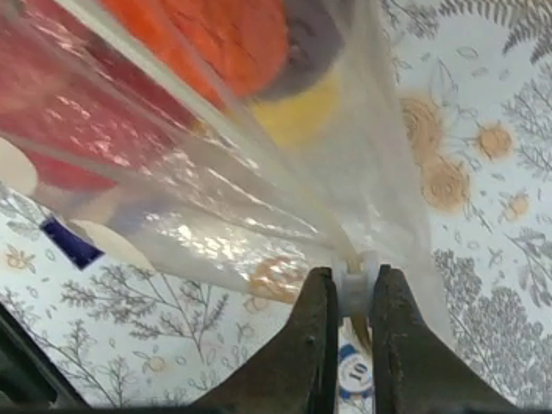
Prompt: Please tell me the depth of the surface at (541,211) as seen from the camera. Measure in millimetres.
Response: 403 mm.

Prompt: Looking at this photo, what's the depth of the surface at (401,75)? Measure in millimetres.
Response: 369 mm.

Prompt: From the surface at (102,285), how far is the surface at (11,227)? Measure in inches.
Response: 2.2 in.

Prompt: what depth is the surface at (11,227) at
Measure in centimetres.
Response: 36.9 cm.

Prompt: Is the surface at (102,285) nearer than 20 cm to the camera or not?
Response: Nope.

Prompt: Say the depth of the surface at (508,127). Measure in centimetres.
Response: 38.4 cm.

